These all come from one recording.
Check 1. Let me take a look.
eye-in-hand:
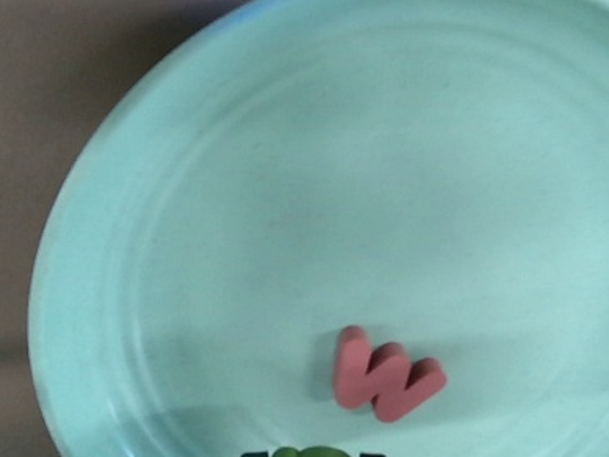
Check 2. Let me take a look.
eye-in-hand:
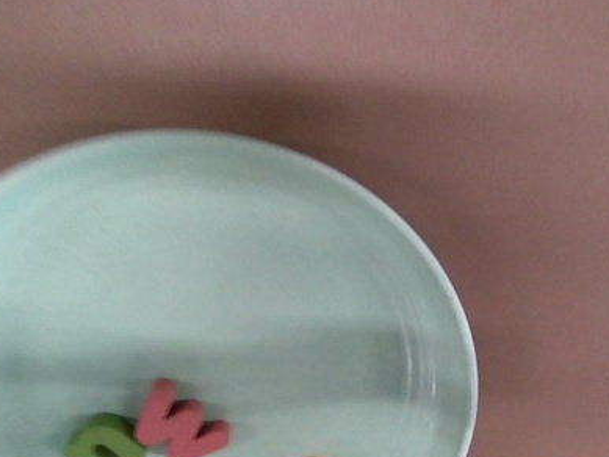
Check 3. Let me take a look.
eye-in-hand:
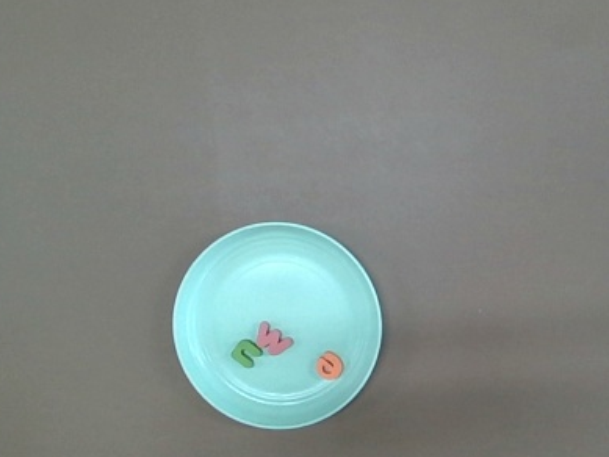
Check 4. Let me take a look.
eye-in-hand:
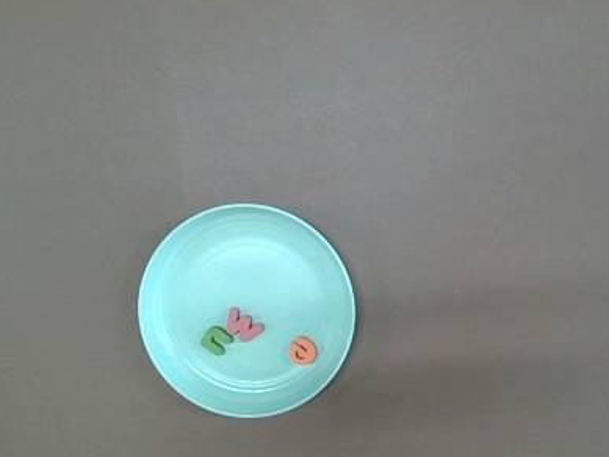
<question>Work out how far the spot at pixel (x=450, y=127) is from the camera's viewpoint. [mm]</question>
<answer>550 mm</answer>
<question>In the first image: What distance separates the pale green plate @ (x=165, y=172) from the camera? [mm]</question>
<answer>155 mm</answer>
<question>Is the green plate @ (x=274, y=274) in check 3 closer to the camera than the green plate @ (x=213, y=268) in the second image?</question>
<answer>nope</answer>
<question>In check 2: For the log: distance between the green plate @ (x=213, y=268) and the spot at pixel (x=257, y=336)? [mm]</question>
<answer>31 mm</answer>
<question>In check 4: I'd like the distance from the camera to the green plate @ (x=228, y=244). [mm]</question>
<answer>576 mm</answer>
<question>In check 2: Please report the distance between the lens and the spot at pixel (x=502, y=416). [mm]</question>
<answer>244 mm</answer>
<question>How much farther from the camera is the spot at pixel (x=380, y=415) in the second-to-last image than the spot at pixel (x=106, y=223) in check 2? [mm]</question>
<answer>373 mm</answer>
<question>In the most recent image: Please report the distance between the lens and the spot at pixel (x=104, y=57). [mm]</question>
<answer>581 mm</answer>
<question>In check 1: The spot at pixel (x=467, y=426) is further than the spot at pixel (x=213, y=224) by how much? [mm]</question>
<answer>32 mm</answer>
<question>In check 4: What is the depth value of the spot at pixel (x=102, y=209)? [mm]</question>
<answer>589 mm</answer>
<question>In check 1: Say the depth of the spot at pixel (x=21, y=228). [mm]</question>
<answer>166 mm</answer>
